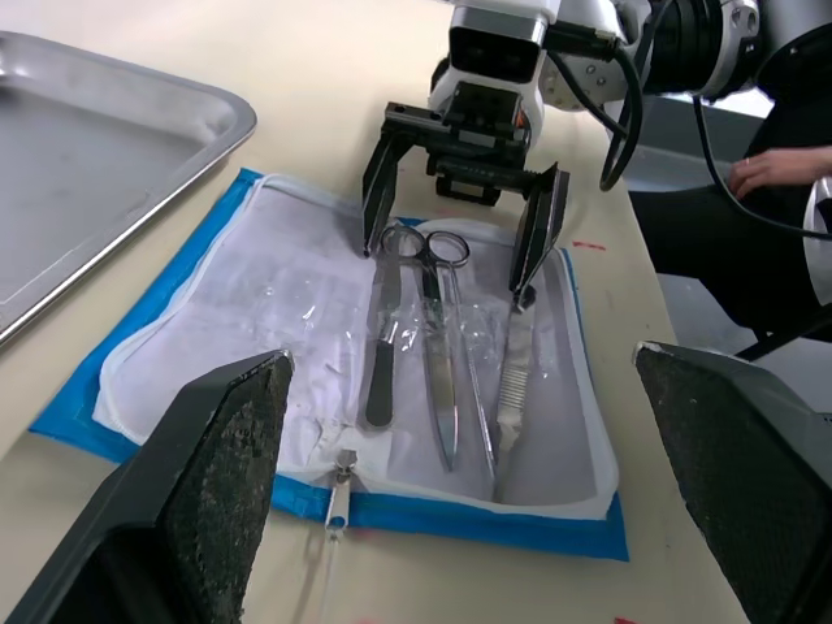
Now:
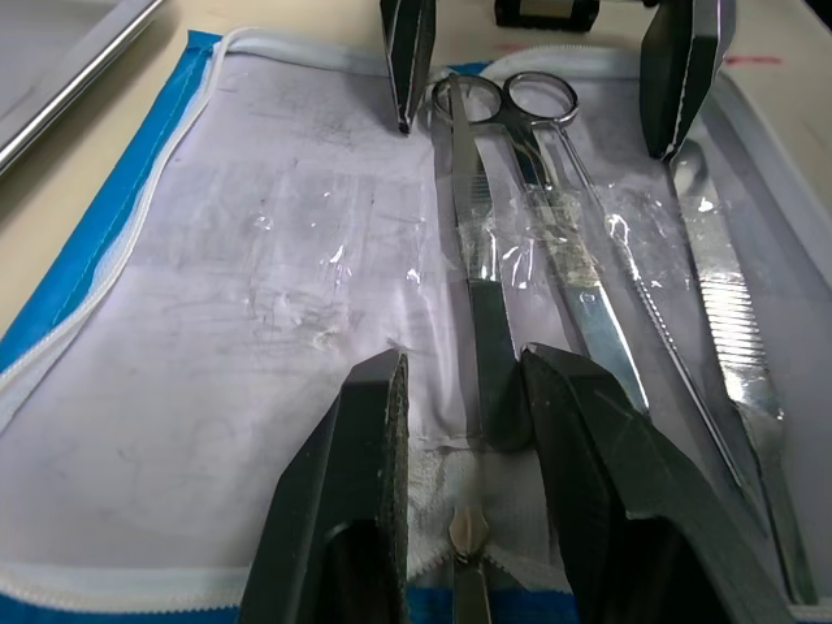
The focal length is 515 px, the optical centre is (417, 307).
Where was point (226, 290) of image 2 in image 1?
[241, 323]
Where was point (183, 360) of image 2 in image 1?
[212, 355]
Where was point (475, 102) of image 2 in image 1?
[408, 243]
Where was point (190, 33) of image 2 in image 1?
[241, 169]
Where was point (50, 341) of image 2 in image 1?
[142, 332]
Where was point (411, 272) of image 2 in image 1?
[347, 332]
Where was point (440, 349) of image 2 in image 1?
[353, 373]
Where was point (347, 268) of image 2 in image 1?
[311, 323]
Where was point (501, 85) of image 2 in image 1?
[425, 236]
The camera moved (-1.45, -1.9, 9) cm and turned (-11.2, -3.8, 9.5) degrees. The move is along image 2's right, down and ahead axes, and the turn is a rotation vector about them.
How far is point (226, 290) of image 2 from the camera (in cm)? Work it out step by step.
Same point in image 1: (241, 323)
Lens distortion: small
With the camera's turn undone = (241, 323) rotated by (11.2, 3.8, -9.5) degrees = (274, 249)
Parallax in x = 274 - 226 = 48 px
Pixels from centre = 274 - 417 = -143 px
Depth = (focal length * move right - pixels from centre * move ahead) / parallax = (515 * (-1.45) - (-143) * 9) / 48 = (-746.75 - (-1287)) / 48 = 540.25 / 48 = 11.3 cm
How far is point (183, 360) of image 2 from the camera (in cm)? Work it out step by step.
Same point in image 1: (212, 355)
Lens distortion: small
With the camera's turn undone = (212, 355) rotated by (11.2, 3.8, -9.5) degrees = (254, 284)
Parallax in y = 284 - 360 = -76 px
Pixels from centre = 284 - 307 = -23 px
Depth = (focal length * move down - pixels from centre * move ahead) / parallax = (515 * (-1.9) - (-23) * 9) / (-76) = (-978.5 - (-207)) / (-76) = -771.5 / (-76) = 10.2 cm
